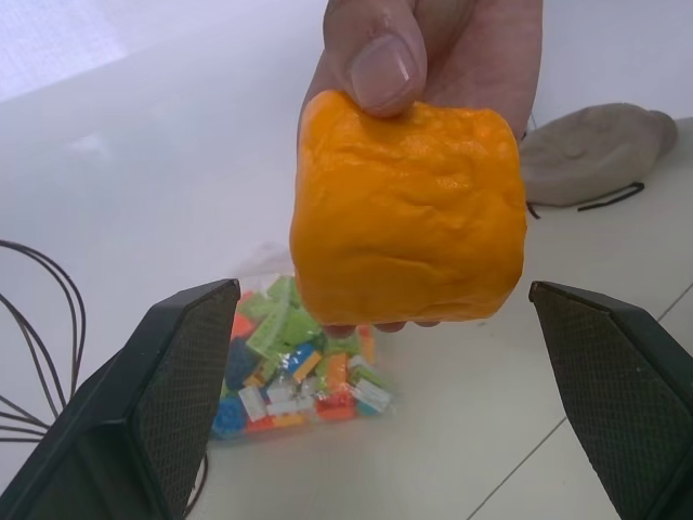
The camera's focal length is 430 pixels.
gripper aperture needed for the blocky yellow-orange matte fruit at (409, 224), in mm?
I'd put it at 53 mm.
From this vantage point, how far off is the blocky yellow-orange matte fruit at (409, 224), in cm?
Maybe 9.3 cm.
